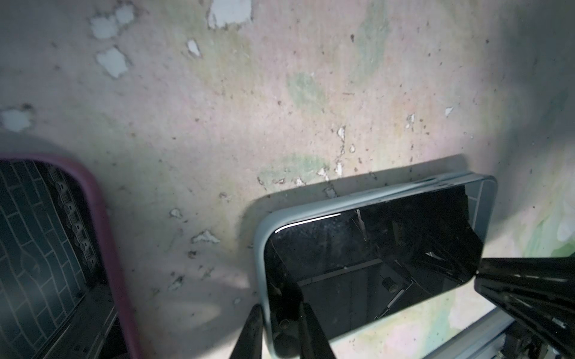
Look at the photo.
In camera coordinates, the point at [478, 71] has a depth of 5 inches.
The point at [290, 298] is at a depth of 4 inches.
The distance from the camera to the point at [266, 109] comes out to 3 inches.
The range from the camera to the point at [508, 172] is 6 inches.
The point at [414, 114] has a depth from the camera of 4 inches.
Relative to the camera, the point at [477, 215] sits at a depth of 5 inches.
